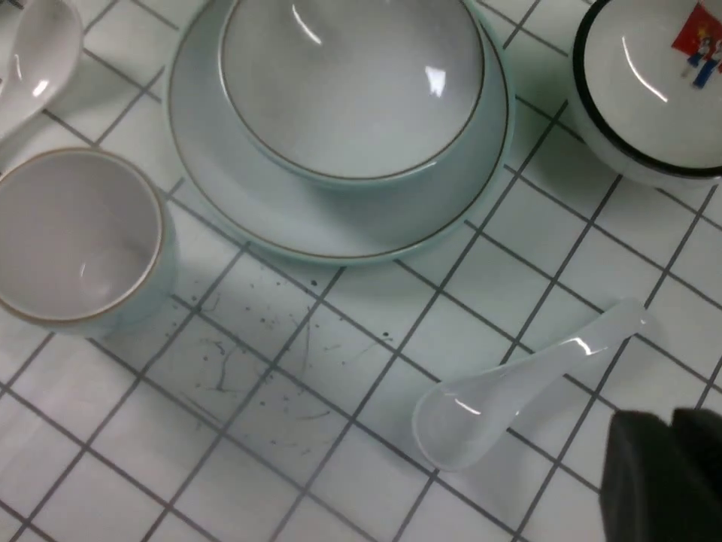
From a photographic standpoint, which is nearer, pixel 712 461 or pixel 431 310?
pixel 712 461

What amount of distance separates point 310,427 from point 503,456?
10.1 cm

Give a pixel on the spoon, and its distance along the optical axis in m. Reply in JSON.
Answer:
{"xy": [524, 377], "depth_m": 0.356}

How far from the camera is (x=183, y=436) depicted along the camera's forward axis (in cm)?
33.6

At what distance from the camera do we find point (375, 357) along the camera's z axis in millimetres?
356

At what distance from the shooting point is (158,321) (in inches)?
13.77

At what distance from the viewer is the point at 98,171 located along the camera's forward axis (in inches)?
11.76

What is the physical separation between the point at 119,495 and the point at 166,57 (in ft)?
0.76

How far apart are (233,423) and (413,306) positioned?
0.11 meters

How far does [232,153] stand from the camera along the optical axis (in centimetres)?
36.2

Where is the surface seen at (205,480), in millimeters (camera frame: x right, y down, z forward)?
(-74, 101, 332)

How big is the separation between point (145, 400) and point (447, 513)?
0.522ft

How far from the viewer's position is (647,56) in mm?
385

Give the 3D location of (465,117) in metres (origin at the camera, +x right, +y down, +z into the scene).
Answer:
(0.053, -0.078, 0.343)

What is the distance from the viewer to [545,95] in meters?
0.41

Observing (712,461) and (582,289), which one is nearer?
(712,461)

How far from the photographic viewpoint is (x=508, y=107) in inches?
15.11
